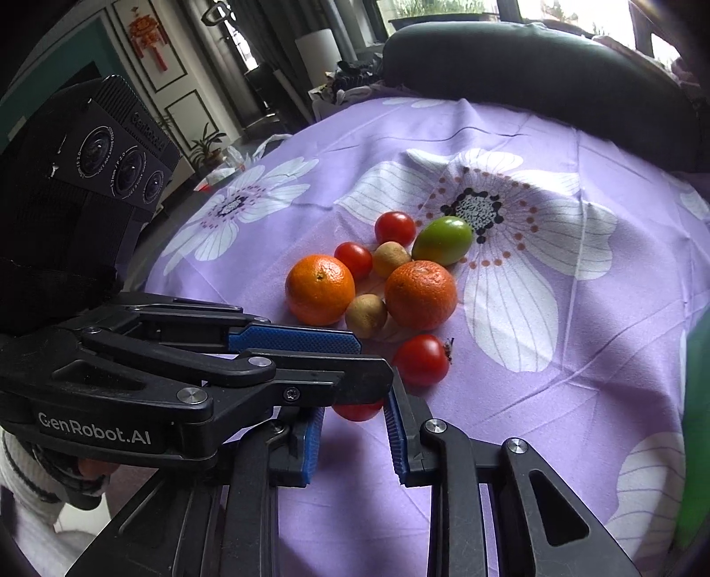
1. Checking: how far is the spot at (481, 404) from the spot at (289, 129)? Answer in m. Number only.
1.535
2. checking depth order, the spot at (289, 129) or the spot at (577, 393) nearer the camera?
spot at (577, 393)
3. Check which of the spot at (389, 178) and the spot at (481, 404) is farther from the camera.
spot at (389, 178)
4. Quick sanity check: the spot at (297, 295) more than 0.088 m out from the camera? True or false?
True.
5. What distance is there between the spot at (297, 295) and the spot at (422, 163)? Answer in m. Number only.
0.176
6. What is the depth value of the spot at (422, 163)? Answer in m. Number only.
0.230
